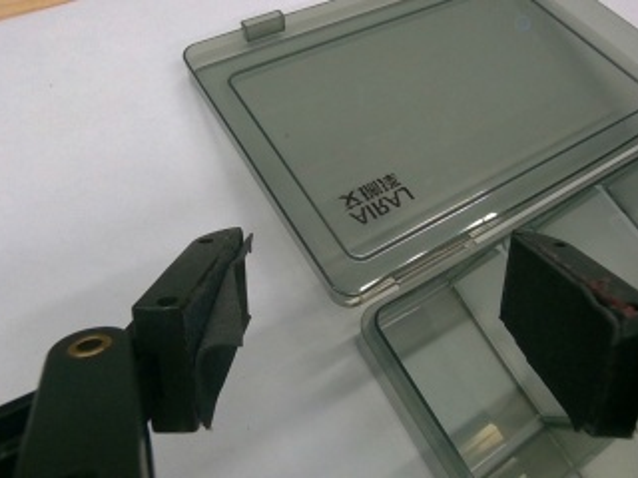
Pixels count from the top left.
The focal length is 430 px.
Estimate the distance from the camera to pixel column 459, row 28. Measure in meters. Answer in a sentence.

Pixel column 459, row 28 is at a depth of 0.225 m.

I'm trying to figure out if pixel column 569, row 44 or pixel column 337, row 130 is closer to the camera. Which? Answer in a sentence.

Of pixel column 569, row 44 and pixel column 337, row 130, the camera is closer to pixel column 337, row 130.

Estimate how far from the lens pixel column 511, row 62 is. Measure in meters. Answer in a sentence.

The distance from the camera to pixel column 511, row 62 is 0.222 m.

